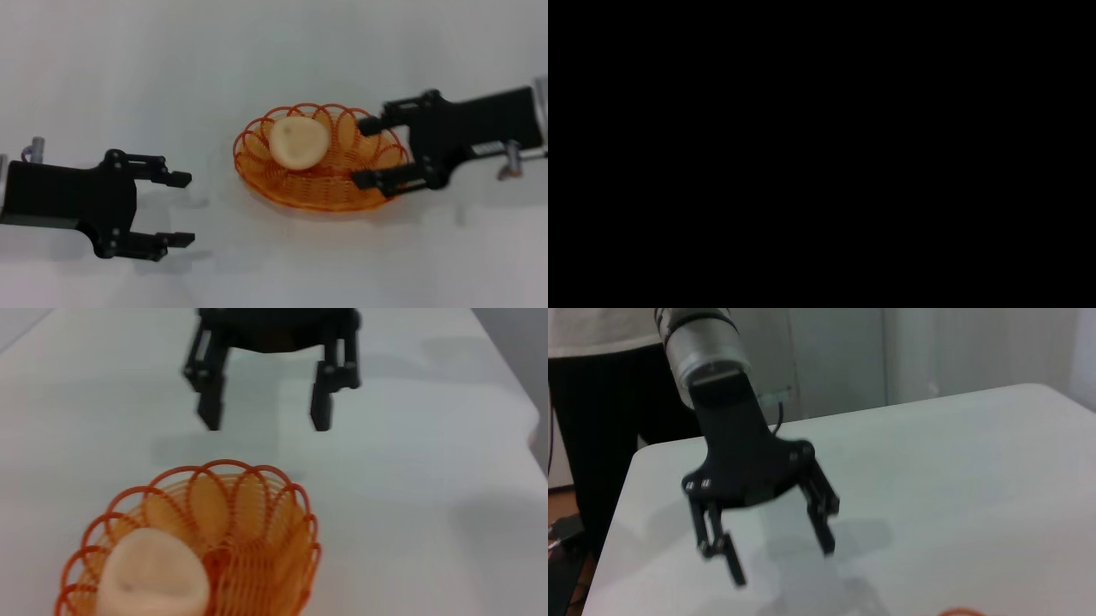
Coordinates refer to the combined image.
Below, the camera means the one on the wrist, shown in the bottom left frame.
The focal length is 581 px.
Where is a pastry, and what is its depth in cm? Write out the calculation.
Location: (151, 592)
Endpoints: (101, 578), (204, 613)
Size in pixels = sqrt((204 - 101)**2 + (613 - 578)**2) = 109 px
Physical size ~ 5.4 cm
Depth = focal length * physical size / size in pixels = 581 * 5.4 / 109 = 28.8 cm
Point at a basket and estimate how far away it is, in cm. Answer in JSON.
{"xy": [242, 525], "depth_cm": 37.7}
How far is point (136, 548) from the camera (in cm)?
30.3
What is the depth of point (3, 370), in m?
0.69
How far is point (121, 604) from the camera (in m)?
0.28
